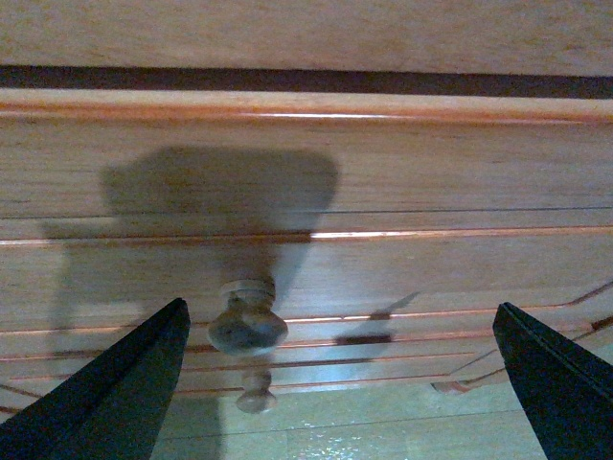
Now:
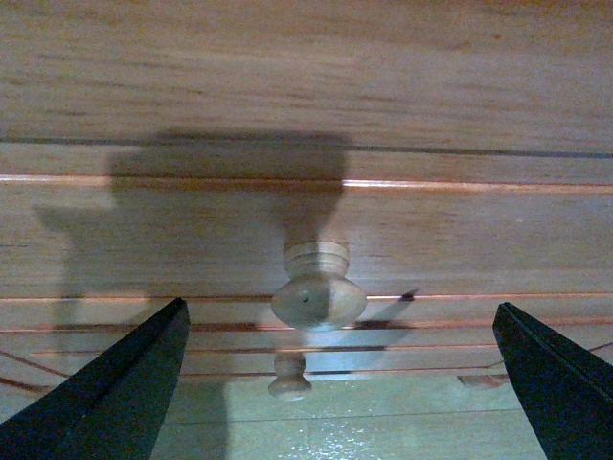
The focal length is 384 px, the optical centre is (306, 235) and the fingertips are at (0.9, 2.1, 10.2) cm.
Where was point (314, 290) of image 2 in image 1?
[236, 323]
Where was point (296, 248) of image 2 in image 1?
[228, 285]
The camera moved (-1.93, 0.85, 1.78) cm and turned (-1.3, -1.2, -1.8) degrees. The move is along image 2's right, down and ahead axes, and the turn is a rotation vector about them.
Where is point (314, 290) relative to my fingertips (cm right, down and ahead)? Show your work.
Same point in image 1: (236, 323)
Lens distortion: small
Without the rotation = (236, 323) rotated by (1.3, 1.2, 1.8) degrees = (242, 311)
Shift in x = 242 - 314 = -72 px
Pixels from centre = 242 - 306 = -64 px
Depth = (focal length * move right - pixels from centre * move ahead) / shift = (384 * (-1.93) - (-64) * 1.78) / (-72) = (-741.12 - (-113.92)) / (-72) = -627.2 / (-72) = 8.7 cm
Right of the camera = (x - centre x) * depth / focal length = (314 - 306) * 8.7 / 384 = 0.2 cm
Down from the camera = (y - centre y) * depth / focal length = (290 - 235) * 8.7 / 384 = 1.2 cm
Offset = (right, down, depth) - fingertips = (0.2, 1.2, 8.7) - (0.9, 2.1, 10.2) = (-0.7, -0.9, -1.5) cm
Would the fingertips close on that exact spot? maybe
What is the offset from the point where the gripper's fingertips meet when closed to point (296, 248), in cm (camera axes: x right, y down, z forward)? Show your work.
Same point in image 1: (228, 285)
Lens distortion: small
Without the rotation = (228, 285) rotated by (1.3, 1.2, 1.8) degrees = (235, 274)
Shift in x = 235 - 296 = -61 px
Pixels from centre = 235 - 306 = -71 px
Depth = (focal length * move right - pixels from centre * move ahead) / shift = (384 * (-1.93) - (-71) * 1.78) / (-61) = (-741.12 - (-126.38)) / (-61) = -614.74 / (-61) = 10.1 cm
Right of the camera = (x - centre x) * depth / focal length = (296 - 306) * 10.1 / 384 = -0.3 cm
Down from the camera = (y - centre y) * depth / focal length = (248 - 235) * 10.1 / 384 = 0.3 cm
Offset = (right, down, depth) - fingertips = (-0.3, 0.3, 10.1) - (0.9, 2.1, 10.2) = (-1.2, -1.8, -0.1) cm
Would the fingertips close on that exact spot? maybe
